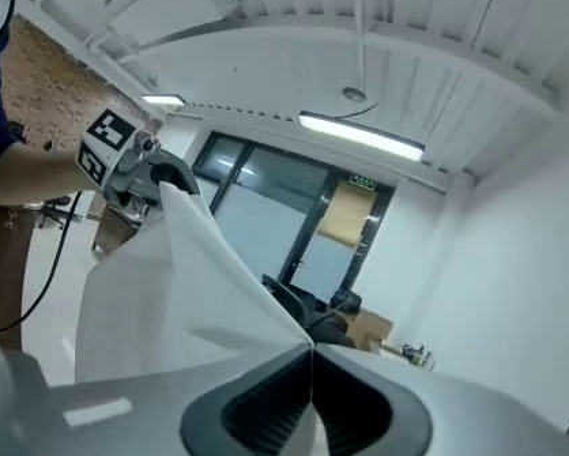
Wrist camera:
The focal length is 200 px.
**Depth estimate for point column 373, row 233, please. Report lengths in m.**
2.605 metres

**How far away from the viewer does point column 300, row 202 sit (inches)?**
120.0 inches

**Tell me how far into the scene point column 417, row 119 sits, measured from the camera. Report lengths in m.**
1.630 metres

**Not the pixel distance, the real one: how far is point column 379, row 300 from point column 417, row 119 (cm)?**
198.2 centimetres

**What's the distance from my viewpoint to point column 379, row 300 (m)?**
2.101 metres

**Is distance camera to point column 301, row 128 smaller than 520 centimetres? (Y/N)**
Y

